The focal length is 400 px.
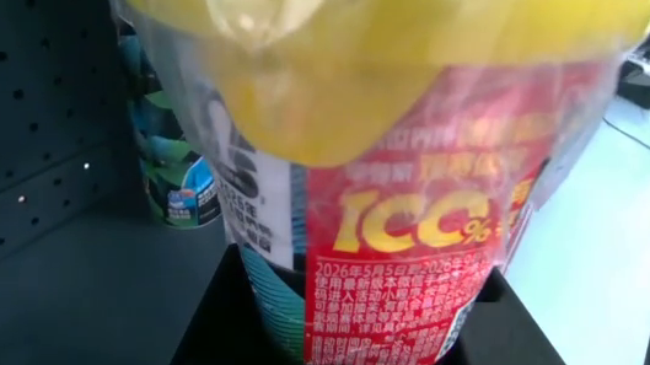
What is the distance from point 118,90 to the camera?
0.30 m

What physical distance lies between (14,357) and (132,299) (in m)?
0.07

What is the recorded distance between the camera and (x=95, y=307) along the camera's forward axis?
275 millimetres

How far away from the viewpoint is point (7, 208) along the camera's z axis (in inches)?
10.73

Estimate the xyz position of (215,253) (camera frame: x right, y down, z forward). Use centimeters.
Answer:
(-8.9, 5.8, 32.6)

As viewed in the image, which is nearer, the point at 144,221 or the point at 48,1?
the point at 48,1

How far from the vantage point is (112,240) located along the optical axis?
1.032 feet

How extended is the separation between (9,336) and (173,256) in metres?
0.12

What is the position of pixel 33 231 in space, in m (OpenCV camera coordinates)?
(-0.221, 0.037, 0.296)

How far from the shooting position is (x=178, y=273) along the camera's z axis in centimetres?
30.7

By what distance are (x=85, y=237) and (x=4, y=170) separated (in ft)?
0.25

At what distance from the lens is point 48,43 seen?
24.7 cm

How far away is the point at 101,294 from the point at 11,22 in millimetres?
181

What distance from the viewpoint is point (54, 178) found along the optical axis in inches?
11.49

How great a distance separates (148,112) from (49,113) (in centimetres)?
8.7

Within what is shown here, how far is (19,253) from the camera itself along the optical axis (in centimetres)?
29.0

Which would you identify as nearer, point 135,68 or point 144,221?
point 135,68

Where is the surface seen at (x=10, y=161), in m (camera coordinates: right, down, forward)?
(-0.209, -0.014, 0.261)

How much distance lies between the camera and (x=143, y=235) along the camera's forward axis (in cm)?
32.4

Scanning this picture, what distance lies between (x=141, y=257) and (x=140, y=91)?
14.4cm
